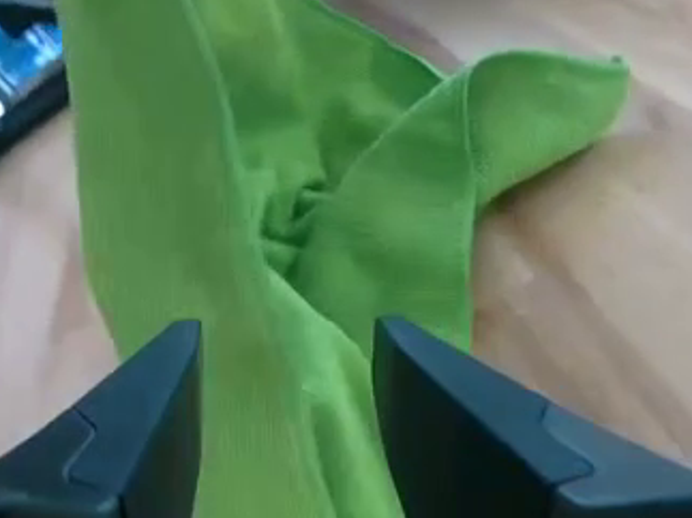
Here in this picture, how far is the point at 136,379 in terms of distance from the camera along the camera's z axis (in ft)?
0.26

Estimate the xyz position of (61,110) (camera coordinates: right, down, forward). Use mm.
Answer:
(-303, -159, 695)

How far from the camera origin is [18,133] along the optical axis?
69.4 cm

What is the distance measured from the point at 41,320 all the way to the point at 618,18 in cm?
38.3

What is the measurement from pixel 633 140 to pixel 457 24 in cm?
15.9

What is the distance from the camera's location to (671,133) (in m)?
0.30

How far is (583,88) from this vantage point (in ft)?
0.99

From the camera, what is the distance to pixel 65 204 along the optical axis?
1.788 feet

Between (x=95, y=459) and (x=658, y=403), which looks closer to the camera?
(x=95, y=459)

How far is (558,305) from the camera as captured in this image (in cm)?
27.6

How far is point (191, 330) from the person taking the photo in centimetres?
9.8

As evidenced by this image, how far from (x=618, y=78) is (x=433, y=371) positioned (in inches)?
10.09

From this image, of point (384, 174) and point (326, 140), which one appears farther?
point (326, 140)

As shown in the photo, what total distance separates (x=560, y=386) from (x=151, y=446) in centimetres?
21.2

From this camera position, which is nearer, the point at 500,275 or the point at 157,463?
the point at 157,463

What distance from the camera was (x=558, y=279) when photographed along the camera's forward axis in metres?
0.28

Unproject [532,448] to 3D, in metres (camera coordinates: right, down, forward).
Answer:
(0.017, 0.018, 0.070)
